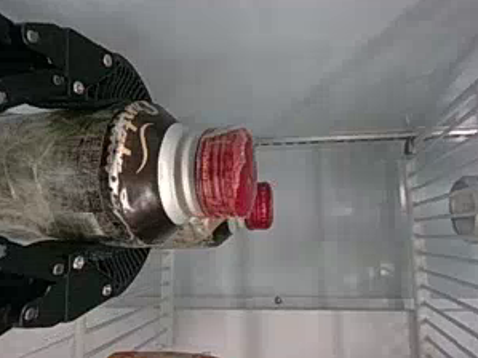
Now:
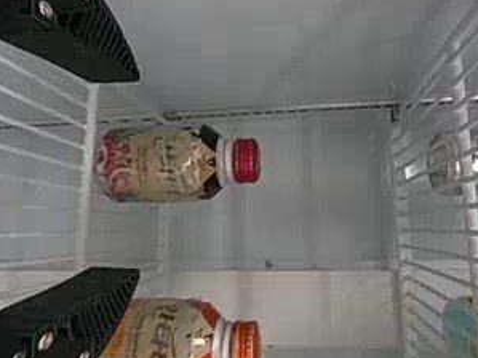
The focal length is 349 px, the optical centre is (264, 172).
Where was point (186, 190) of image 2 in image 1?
[194, 239]
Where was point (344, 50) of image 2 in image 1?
[362, 89]
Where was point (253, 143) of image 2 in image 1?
[266, 187]
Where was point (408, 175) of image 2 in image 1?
[426, 213]
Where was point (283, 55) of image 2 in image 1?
[298, 93]
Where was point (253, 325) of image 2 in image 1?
out of view
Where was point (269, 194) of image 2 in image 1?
[278, 227]
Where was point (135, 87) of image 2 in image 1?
hidden
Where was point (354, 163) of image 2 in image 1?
[366, 196]
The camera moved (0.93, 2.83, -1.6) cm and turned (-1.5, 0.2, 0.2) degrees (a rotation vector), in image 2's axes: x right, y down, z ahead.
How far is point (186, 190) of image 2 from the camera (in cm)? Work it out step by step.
Same point in image 1: (194, 239)
Lens distortion: small
With the camera's turn undone = (194, 239) rotated by (1.5, -0.2, -0.2) degrees = (193, 230)
Parallax in y = 230 - 190 = 40 px
Pixels from centre = 230 - 172 = 58 px
Depth = (focal length × move down - pixels from centre × move ahead) / parallax = (349 × 2.83 - 58 × (-1.6)) / 40 = (987.67 - (-92.8)) / 40 = 1080.47 / 40 = 27.0 cm
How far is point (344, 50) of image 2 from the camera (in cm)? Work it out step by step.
Same point in image 1: (362, 89)
Lens distortion: small
With the camera's turn undone = (362, 89) rotated by (1.5, -0.2, -0.2) degrees = (361, 79)
Parallax in y = 79 - 50 = 29 px
Pixels from centre = 79 - 172 = -93 px
Depth = (focal length × move down - pixels from centre × move ahead) / parallax = (349 × 2.83 - (-93) × (-1.6)) / 29 = (987.67 - 148.8) / 29 = 838.87 / 29 = 28.9 cm
